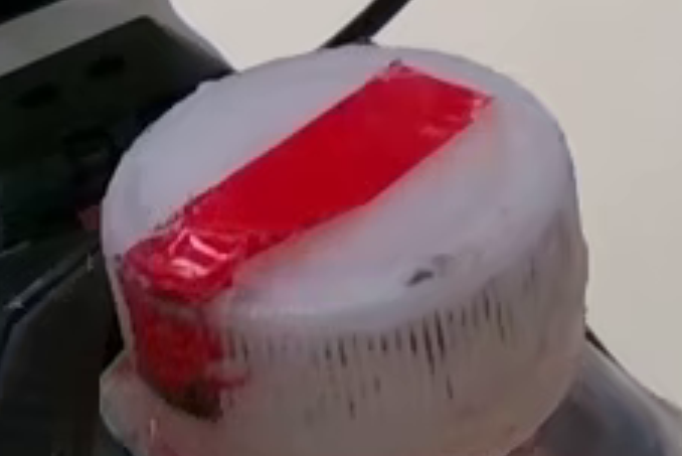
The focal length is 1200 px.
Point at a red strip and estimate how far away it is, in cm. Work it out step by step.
Position in the image: (384, 128)
Edges: (140, 368), (406, 67)
Apparent size = √((406 − 140)² + (368 − 67)²) = 402 px
Actual size ≈ 3.2 cm
Distance from the camera = focal length × actual size / apparent size = 1200 × 3.2 / 402 = 9.6 cm
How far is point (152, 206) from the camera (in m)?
0.092
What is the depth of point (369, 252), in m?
0.082
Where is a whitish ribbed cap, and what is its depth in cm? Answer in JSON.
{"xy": [378, 354], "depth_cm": 8.2}
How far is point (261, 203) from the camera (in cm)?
8.8
